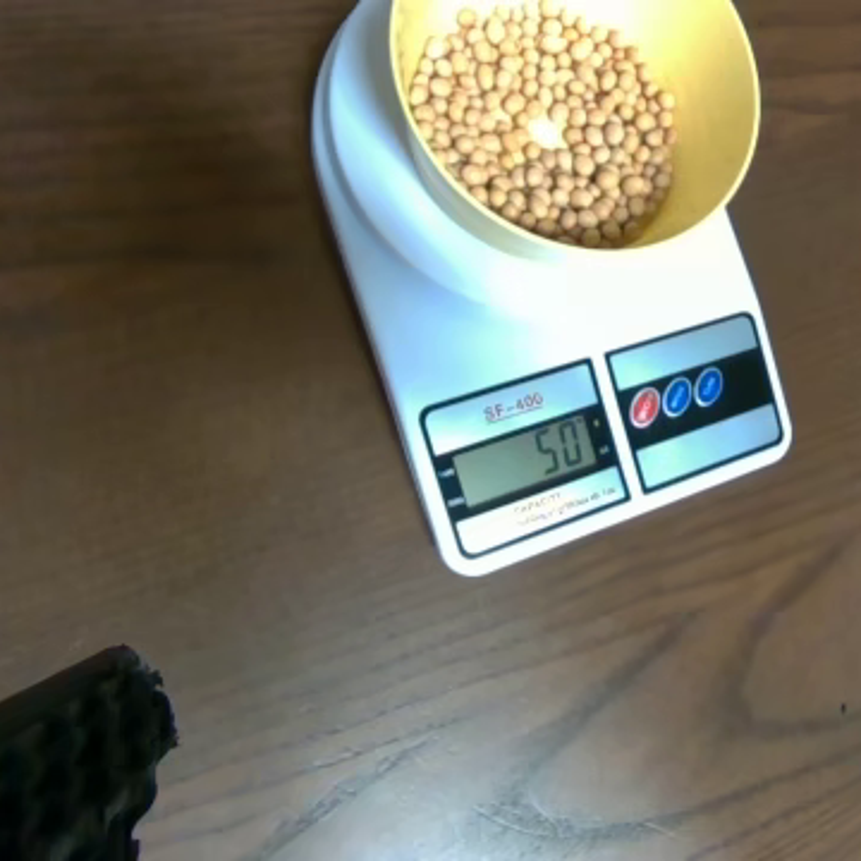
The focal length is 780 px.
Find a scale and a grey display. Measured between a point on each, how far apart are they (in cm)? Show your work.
Scale: pixel (584, 391), depth ≈ 28.6 cm
Grey display: pixel (546, 453), depth ≈ 28.1 cm
Gap in the image plane ≈ 2.7 cm
Depth gap = 28.6 − 28.1 = 0.5 cm
Distance = √(gap in the image plane² + depth gap²) = √(2.7² + 0.5²) = 2.7 cm
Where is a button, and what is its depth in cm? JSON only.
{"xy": [711, 383], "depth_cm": 30.4}
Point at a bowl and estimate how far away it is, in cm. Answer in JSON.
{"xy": [711, 39], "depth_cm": 26.1}
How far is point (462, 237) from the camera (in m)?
0.25
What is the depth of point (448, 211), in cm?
24.0
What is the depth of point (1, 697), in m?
0.24
